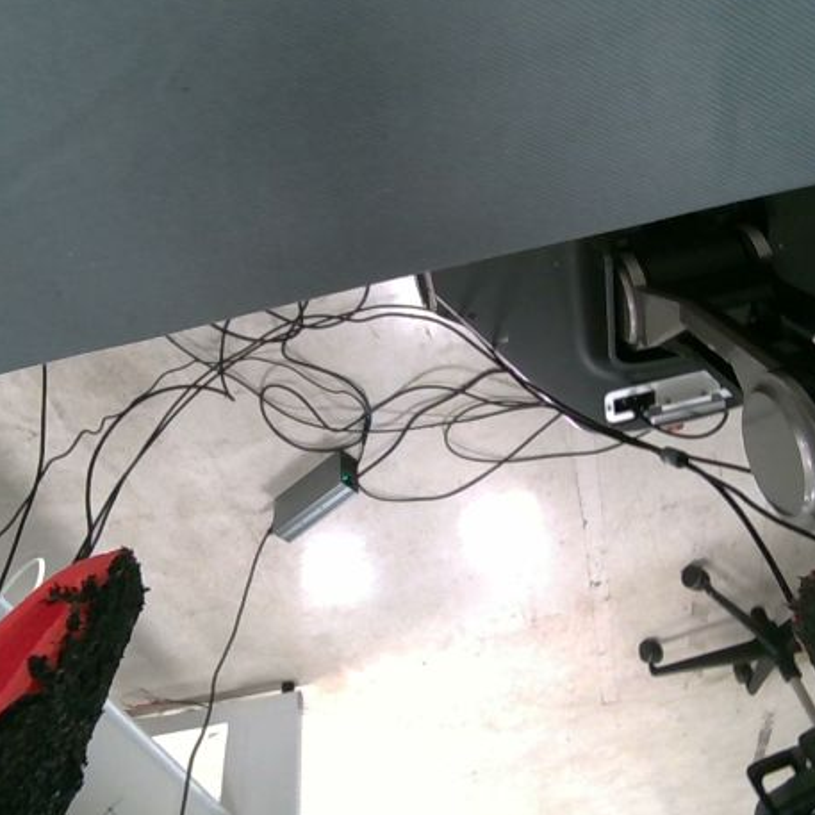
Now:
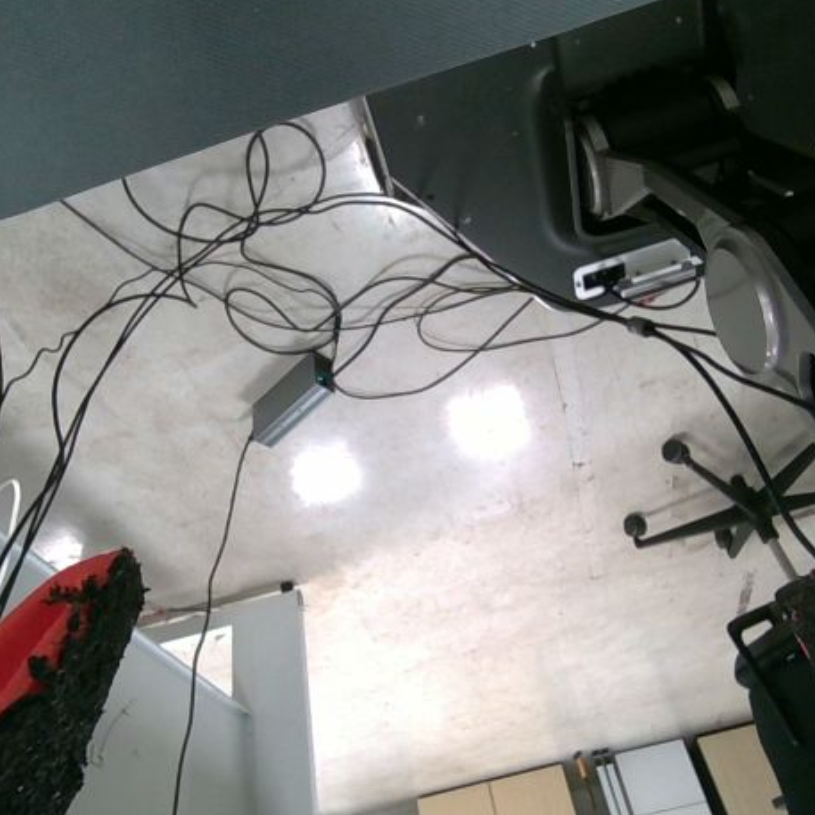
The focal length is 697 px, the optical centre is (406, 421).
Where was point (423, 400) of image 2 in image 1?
[444, 506]
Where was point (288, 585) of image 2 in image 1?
[289, 686]
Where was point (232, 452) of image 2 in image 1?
[249, 543]
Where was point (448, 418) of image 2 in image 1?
[467, 526]
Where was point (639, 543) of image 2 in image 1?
[654, 670]
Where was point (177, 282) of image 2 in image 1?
[218, 376]
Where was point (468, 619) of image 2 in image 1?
[471, 738]
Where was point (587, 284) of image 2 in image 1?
[617, 408]
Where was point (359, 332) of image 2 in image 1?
[387, 435]
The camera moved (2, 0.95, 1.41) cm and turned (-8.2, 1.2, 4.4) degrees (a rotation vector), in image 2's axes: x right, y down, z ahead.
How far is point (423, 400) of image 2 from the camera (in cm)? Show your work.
Match in image 1: (444, 506)
Lens distortion: small
Without the rotation = (444, 506) rotated by (8.2, -1.2, -4.4) degrees = (432, 403)
Shift in x = 432 − 423 = 9 px, too small to triangulate
Depth ≈ 156.9 cm
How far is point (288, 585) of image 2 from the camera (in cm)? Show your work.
Match in image 1: (289, 686)
Lens distortion: small
Without the rotation = (289, 686) rotated by (8.2, -1.2, -4.4) degrees = (295, 586)
Shift in x = 295 − 288 = 7 px, too small to triangulate
Depth ≈ 206.8 cm
